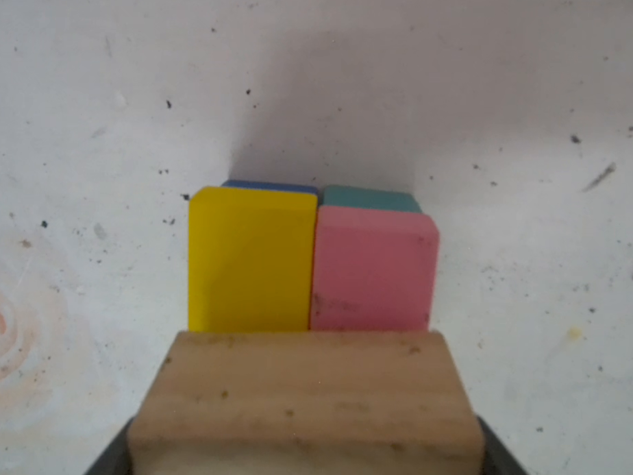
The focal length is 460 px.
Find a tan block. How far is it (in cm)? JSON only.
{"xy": [307, 443], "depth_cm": 7.9}
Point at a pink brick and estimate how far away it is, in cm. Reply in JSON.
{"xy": [376, 249], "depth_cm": 10.6}
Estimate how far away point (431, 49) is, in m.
0.139
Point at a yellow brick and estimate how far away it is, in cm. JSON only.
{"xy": [248, 229], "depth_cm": 10.8}
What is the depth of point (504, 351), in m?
0.158
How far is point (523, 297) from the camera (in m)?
0.154
